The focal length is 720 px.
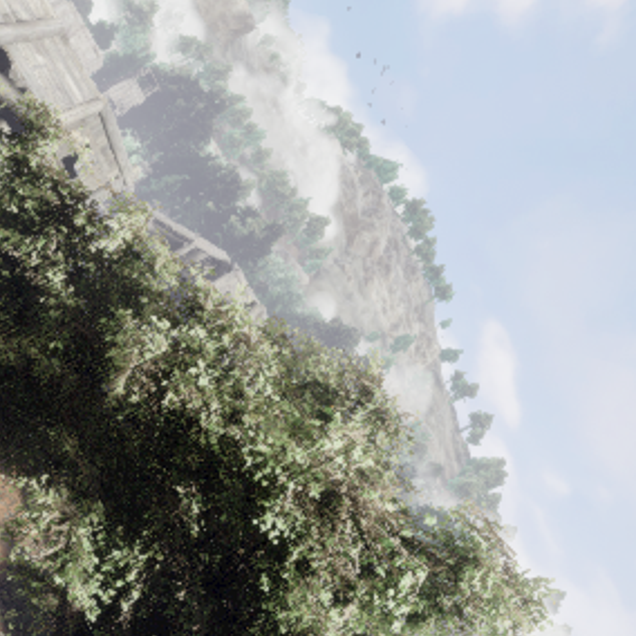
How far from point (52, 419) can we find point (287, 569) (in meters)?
4.80

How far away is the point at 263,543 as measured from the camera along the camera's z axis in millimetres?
7779

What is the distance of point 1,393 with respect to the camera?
9863 millimetres

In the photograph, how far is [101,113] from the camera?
66.1ft

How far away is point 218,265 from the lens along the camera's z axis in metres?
43.3

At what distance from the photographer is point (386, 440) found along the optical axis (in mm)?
11088

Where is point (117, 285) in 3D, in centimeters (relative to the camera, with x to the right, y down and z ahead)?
(-336, -55, 1137)

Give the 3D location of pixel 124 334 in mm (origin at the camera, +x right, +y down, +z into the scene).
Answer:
(-2390, 188, 8373)

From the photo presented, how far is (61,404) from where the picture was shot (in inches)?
382

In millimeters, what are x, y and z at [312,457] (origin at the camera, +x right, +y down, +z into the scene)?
(-115, 1202, 6365)

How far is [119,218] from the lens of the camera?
9.72 meters

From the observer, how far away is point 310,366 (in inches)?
484

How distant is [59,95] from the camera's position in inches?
720
